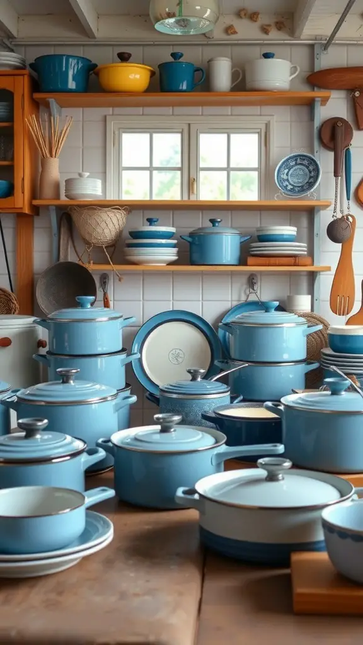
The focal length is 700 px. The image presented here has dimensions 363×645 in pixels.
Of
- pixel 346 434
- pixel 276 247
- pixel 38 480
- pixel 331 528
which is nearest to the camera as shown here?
pixel 331 528

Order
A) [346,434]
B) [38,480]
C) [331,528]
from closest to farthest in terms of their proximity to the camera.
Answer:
1. [331,528]
2. [38,480]
3. [346,434]

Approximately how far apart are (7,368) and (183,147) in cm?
138

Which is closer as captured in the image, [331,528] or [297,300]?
[331,528]

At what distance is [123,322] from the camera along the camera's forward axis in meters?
2.20

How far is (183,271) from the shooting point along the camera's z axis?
3.34 meters

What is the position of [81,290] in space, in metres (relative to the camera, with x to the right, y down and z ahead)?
(-0.47, -0.15, 3.32)

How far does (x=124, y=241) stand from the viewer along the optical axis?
3.39 m

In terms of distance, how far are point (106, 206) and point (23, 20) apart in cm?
98

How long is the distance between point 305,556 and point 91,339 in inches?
44.6

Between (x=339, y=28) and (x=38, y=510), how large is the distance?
2.81m

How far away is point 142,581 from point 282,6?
287cm

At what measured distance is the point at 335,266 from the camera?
336cm

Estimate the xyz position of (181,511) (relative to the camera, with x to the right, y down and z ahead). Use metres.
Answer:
(0.00, 0.37, 1.37)

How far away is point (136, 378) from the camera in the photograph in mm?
3373

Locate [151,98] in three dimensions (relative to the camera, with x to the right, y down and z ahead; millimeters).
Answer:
(-136, -1015, 3195)

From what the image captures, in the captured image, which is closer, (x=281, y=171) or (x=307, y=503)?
(x=307, y=503)

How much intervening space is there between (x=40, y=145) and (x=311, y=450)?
89.1 inches

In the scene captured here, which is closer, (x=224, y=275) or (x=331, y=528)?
(x=331, y=528)

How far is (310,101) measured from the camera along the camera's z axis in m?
3.24

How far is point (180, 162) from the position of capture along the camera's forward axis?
134 inches

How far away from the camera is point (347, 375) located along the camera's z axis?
2396mm

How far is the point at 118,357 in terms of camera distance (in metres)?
2.09
